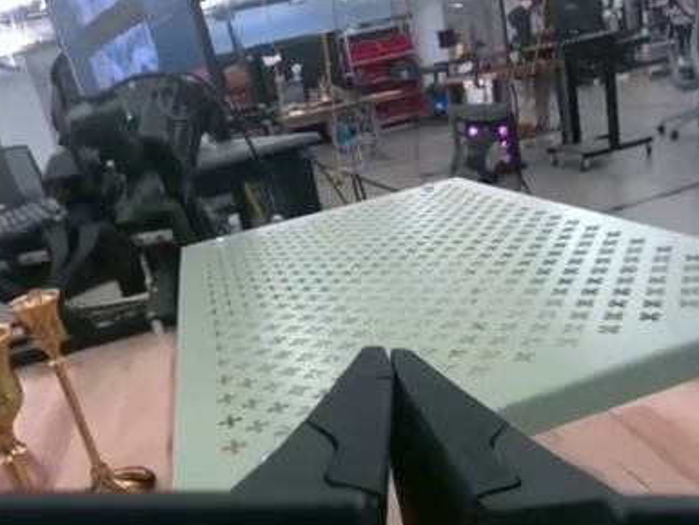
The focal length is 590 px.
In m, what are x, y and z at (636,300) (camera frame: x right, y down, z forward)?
(0.103, 0.014, 0.215)

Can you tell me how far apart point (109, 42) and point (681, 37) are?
4998mm

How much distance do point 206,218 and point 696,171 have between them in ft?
14.271

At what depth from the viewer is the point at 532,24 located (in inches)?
187.72

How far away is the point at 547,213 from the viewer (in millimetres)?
344

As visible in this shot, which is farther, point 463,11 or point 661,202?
point 463,11

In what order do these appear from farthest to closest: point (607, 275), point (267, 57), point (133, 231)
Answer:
point (267, 57), point (133, 231), point (607, 275)

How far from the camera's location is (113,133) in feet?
1.848

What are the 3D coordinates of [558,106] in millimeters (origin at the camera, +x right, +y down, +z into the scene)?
(1783, -1334, 5110)

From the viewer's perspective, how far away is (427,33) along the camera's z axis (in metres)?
4.716

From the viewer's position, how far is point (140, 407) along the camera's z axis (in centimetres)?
54.4

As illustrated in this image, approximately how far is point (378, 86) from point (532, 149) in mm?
1567

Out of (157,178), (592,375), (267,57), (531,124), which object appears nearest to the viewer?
(592,375)

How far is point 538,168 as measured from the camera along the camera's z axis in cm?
504.3

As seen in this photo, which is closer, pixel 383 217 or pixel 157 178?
pixel 383 217

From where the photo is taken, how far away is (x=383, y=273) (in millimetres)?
303

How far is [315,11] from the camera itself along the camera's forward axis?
447.6 centimetres

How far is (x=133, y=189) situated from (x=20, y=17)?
3997 mm

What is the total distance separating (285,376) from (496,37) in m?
5.103

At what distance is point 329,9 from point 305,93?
0.639 m

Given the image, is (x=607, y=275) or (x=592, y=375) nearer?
(x=592, y=375)

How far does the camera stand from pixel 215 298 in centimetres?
31.4

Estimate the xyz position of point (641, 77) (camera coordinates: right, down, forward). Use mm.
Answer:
(2616, -1658, 5359)
